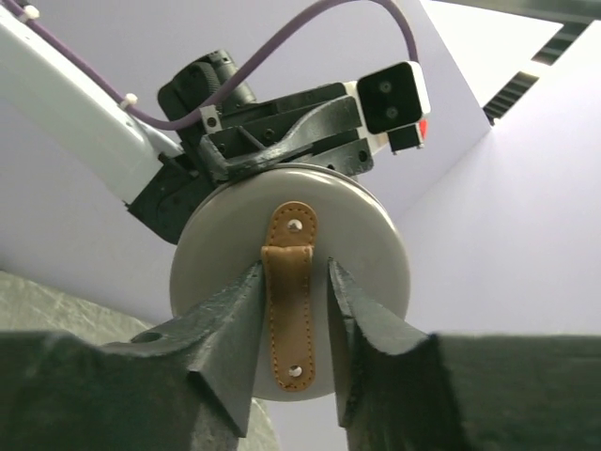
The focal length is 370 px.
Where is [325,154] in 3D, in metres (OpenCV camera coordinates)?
(0.010, -0.040, 0.214)

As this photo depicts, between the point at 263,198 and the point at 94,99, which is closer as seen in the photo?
the point at 263,198

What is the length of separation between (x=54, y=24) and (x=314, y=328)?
24.17 inches

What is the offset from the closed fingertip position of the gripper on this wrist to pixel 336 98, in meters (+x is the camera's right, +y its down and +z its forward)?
(0.023, -0.096, 0.080)

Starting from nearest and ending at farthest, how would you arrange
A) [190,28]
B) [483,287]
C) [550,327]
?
[190,28] → [550,327] → [483,287]

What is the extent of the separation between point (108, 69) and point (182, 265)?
55.8 cm

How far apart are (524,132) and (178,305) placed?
3.010 ft

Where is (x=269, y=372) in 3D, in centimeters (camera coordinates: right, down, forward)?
(-1.5, 6.0, 14.7)

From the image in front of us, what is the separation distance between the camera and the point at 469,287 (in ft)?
2.436

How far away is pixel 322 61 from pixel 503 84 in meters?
0.567

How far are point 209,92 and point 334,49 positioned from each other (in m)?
0.483

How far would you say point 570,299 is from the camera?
62.1cm

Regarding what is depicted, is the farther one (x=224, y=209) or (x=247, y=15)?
(x=247, y=15)

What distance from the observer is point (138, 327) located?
812 millimetres

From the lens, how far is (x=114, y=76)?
22.75 inches

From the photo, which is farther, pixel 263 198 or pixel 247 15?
pixel 247 15

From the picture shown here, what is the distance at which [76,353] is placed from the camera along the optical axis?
3.7 cm

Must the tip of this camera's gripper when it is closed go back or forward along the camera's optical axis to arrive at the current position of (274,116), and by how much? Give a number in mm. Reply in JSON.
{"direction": "forward", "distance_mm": 73}

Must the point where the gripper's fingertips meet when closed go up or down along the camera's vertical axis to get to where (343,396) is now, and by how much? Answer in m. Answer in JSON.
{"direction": "down", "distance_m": 0.019}

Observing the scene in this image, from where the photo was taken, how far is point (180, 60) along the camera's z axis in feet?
1.975

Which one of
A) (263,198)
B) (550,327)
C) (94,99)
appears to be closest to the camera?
(263,198)

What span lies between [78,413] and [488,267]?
80.4cm

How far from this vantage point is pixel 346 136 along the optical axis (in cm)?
23.0

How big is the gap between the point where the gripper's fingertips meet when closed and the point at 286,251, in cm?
1.7

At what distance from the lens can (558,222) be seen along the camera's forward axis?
69.7 cm

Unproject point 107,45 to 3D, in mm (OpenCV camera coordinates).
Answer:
(-303, -270, 553)

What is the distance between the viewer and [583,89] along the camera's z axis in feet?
2.636
